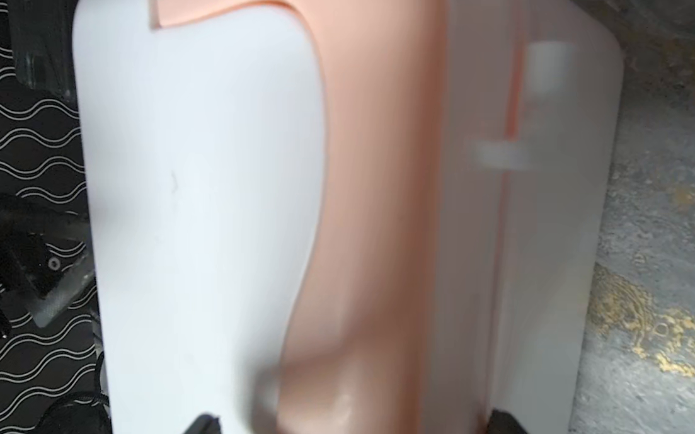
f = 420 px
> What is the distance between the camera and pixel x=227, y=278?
Approximately 0.099m.
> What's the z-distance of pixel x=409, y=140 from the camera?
About 0.066m.
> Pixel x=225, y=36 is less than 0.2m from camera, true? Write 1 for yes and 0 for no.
1
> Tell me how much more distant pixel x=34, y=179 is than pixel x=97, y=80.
Estimated 0.518m.
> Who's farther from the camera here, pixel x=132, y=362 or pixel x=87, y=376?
That would be pixel x=87, y=376.
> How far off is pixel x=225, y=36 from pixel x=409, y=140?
I get 0.043m.
